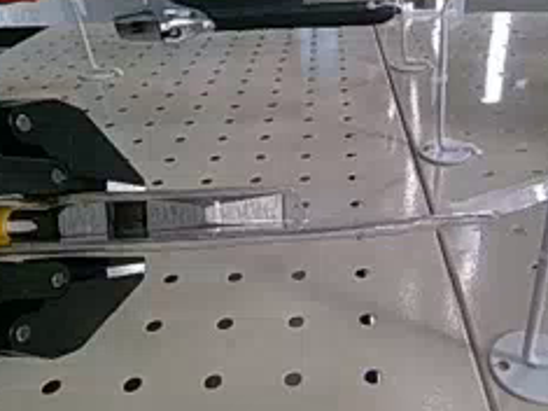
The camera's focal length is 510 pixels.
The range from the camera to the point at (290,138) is 0.350 metres.
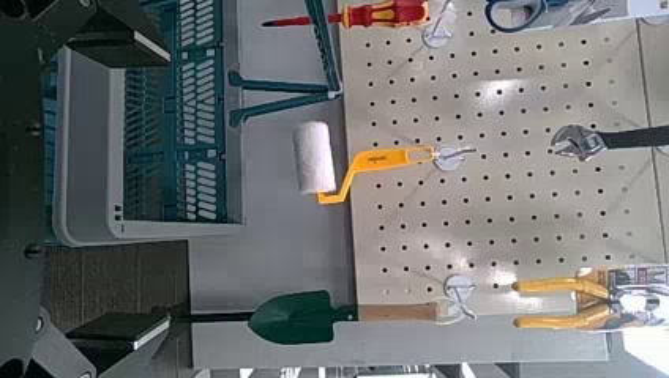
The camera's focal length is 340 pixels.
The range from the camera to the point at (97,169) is 0.166 metres.
